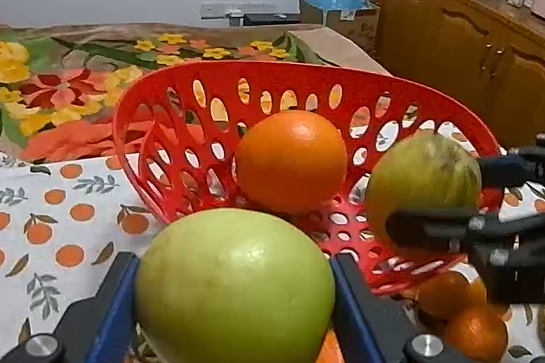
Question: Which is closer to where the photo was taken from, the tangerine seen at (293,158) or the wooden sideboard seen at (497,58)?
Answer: the tangerine

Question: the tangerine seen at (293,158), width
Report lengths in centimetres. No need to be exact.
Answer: 8 centimetres

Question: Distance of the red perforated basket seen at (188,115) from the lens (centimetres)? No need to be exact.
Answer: 34 centimetres

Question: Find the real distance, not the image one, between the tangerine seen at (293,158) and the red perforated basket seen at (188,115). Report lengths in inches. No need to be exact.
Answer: 4 inches

